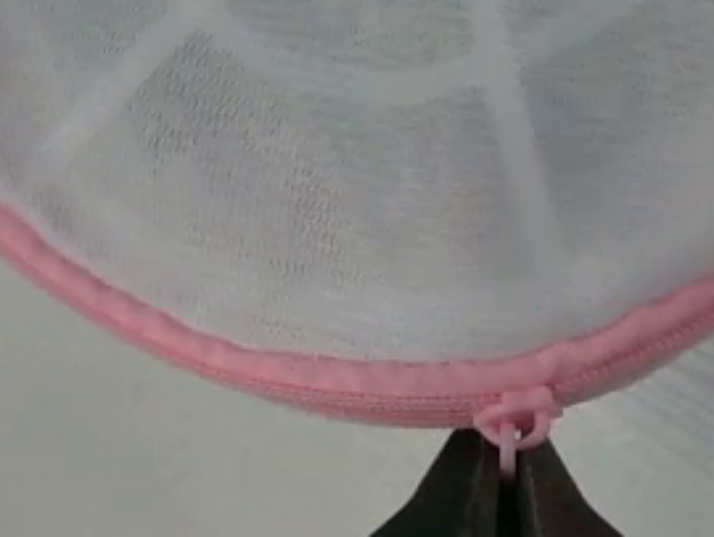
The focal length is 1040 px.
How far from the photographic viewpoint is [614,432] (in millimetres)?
248

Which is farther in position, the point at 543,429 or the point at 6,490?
the point at 6,490

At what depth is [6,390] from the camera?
0.39 meters

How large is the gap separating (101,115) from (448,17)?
0.161 feet

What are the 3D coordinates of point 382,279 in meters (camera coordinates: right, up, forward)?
(0.003, -0.001, 0.133)

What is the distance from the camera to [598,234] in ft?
0.41

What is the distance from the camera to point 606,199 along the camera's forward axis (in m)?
0.13

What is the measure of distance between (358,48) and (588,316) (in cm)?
4.5

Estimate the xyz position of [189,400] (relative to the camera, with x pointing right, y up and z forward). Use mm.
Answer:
(-51, -41, 334)

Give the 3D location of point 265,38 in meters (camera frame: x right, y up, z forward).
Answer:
(-0.011, 0.030, 0.139)

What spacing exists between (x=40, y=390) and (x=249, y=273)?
10.21 inches

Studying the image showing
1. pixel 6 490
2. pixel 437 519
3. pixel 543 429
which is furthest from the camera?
pixel 6 490

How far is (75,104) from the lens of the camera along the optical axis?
0.15 metres

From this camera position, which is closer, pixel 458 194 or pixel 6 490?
pixel 458 194

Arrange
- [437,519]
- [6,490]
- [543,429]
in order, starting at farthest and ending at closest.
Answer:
[6,490]
[543,429]
[437,519]

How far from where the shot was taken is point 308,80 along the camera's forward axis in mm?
137

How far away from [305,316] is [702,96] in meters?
0.06

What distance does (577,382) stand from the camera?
126 millimetres

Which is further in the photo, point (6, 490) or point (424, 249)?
point (6, 490)

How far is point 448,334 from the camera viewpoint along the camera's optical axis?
0.13 m

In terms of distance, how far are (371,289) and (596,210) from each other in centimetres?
3.0

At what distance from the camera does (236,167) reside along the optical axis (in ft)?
0.46

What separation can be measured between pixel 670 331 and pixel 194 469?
236 mm
